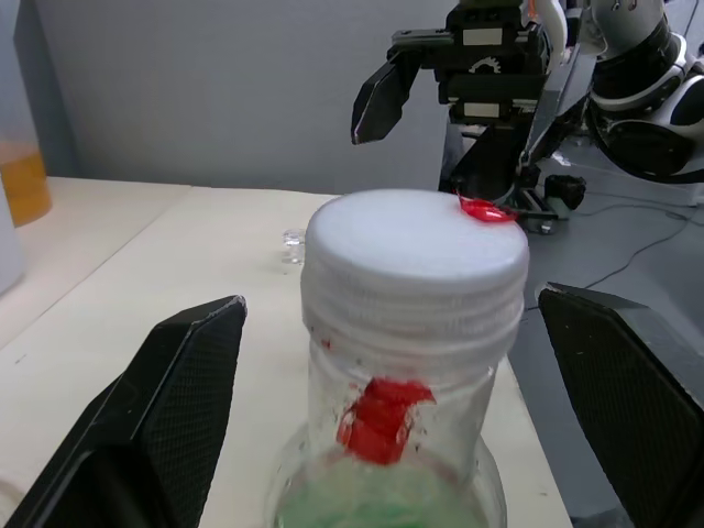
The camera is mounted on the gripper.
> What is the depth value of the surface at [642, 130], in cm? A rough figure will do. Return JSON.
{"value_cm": 31}
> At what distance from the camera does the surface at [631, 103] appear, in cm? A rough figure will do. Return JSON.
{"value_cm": 31}
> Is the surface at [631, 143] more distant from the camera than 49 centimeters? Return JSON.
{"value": false}
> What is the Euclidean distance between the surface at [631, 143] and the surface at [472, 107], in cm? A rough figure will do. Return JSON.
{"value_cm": 17}
